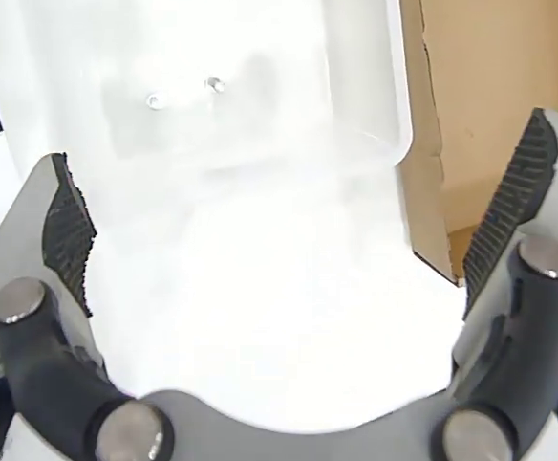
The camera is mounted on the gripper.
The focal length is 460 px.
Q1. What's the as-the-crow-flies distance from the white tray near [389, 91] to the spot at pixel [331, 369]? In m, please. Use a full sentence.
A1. The spot at pixel [331, 369] lies at a distance from the white tray near [389, 91] of about 0.267 meters.

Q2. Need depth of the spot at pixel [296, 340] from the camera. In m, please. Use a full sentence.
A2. The image puts the spot at pixel [296, 340] at a depth of 0.420 meters.

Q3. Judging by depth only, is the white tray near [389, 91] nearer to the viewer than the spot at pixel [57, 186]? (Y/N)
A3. N

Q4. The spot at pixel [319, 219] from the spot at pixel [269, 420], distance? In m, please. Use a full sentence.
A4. A string stretched from the spot at pixel [319, 219] to the spot at pixel [269, 420] would measure 0.184 meters.

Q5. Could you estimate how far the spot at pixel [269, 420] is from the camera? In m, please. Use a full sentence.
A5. The spot at pixel [269, 420] lies at roughly 0.440 meters from the camera.

